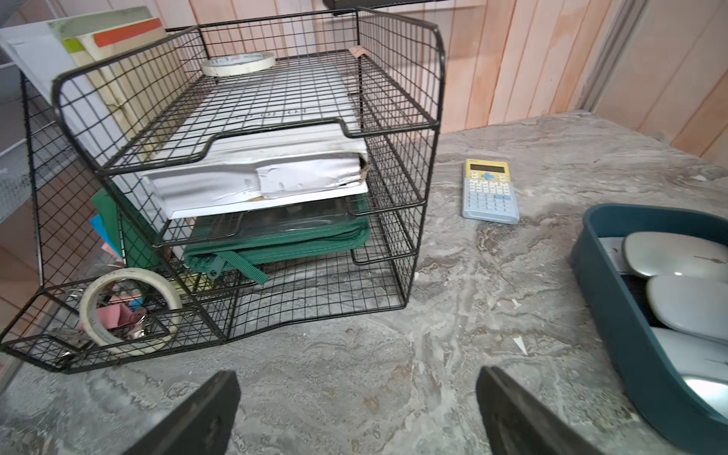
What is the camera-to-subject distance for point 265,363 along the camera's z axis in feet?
0.889

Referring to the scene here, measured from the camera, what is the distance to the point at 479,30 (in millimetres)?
540

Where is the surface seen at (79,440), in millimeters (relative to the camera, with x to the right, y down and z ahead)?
(-259, 181, 236)

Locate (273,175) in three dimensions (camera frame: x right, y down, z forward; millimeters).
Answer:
(-66, -41, 200)

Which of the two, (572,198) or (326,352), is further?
(572,198)

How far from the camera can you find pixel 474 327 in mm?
284

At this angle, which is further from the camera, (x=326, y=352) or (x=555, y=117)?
(x=555, y=117)

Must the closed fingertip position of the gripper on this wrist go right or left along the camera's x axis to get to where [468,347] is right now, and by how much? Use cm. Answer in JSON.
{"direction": "right", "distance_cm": 11.7}

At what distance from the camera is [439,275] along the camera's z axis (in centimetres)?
33.4

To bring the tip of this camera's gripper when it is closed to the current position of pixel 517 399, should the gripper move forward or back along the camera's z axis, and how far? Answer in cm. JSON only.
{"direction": "back", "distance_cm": 2.1}

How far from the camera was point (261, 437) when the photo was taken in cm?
22.8

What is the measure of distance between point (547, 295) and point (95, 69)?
1.456ft

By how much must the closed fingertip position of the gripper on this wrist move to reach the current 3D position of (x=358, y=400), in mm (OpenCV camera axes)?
(1, 100, 147)

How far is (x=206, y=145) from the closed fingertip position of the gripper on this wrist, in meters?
0.160

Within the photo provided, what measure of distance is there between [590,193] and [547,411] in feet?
1.672

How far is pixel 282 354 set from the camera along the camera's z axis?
277 millimetres

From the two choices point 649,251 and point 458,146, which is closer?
point 649,251

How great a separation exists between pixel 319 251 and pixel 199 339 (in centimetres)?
18.2

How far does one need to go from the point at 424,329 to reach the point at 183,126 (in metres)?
0.297

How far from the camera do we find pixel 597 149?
20.70 inches

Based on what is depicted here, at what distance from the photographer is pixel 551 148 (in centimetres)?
54.0

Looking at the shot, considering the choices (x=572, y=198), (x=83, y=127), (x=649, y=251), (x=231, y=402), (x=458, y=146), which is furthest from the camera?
(x=458, y=146)

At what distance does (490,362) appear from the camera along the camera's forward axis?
0.847 ft

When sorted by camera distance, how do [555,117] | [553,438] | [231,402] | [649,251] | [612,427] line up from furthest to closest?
[555,117], [649,251], [612,427], [231,402], [553,438]

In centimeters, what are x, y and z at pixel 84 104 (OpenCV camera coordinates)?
(-20.0, -8.8, 18.6)

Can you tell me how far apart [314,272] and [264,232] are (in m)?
0.129

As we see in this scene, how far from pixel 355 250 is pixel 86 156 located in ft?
0.910
